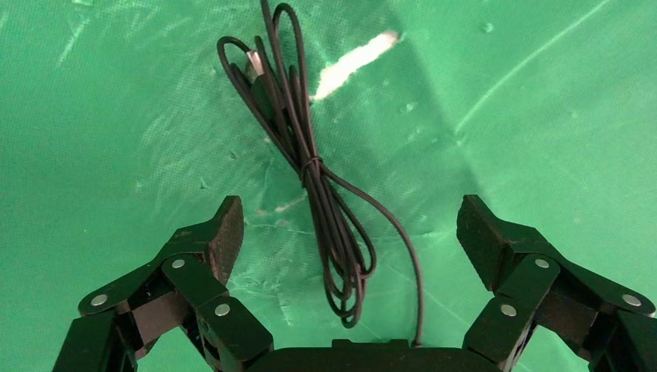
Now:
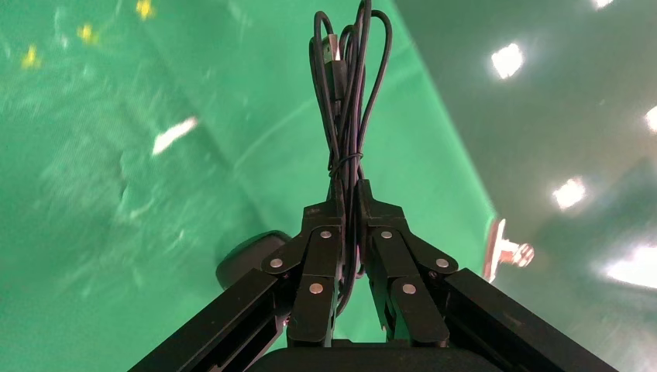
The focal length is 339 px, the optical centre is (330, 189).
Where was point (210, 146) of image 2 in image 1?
[414, 86]
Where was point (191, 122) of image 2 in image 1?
[383, 43]
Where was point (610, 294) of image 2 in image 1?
out of view
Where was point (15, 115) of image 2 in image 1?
[103, 29]
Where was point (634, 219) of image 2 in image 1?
out of view
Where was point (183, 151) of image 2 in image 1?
[367, 96]
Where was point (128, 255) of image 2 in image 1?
[274, 278]
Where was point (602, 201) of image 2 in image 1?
out of view
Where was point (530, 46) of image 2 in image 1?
out of view
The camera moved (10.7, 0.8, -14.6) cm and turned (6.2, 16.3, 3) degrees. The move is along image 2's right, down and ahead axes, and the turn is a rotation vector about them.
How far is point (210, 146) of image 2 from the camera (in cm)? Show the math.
Match in image 1: (414, 86)
Lens distortion: small
With the camera's turn undone = (414, 86) rotated by (-6.2, -16.3, -3) degrees = (311, 126)
Parallax in x = 311 - 210 = 101 px
Pixels from centre = 311 - 330 = -19 px
Depth = (focal length * move right - pixels from centre * move ahead) / parallax = (339 * 10.7 - (-19) * (-14.6)) / 101 = (3627.3 - 277.4) / 101 = 3349.9 / 101 = 33.2 cm
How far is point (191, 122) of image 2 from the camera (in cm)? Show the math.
Match in image 1: (383, 43)
Lens distortion: small
With the camera's turn undone = (383, 43) rotated by (-6.2, -16.3, -3) degrees = (279, 85)
Parallax in x = 279 - 191 = 88 px
Pixels from centre = 279 - 330 = -51 px
Depth = (focal length * move right - pixels from centre * move ahead) / parallax = (339 * 10.7 - (-51) * (-14.6)) / 88 = (3627.3 - 744.6) / 88 = 2882.7 / 88 = 32.8 cm
